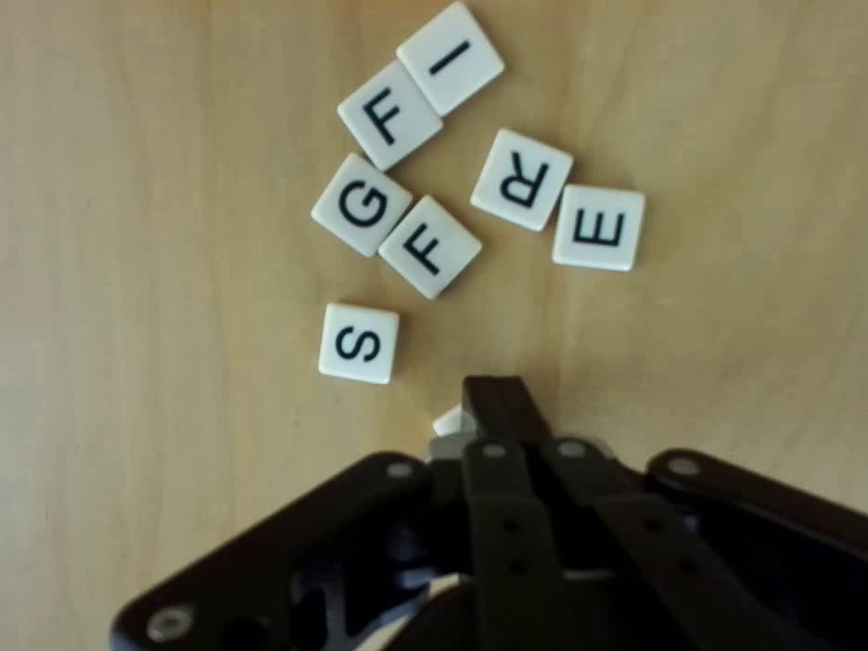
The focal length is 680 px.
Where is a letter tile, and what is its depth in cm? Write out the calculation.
Pixel: (430, 246)
Edges: (401, 222), (458, 274)
Size in pixels = √((458 − 401)² + (274 − 222)²) = 77 px
True size ≈ 1.9 cm
Depth = focal length × true size ÷ size in pixels = 680 × 1.9 ÷ 77 = 16.8 cm
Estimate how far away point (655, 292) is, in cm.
16.7
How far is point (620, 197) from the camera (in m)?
0.16
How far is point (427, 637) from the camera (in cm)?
8.6
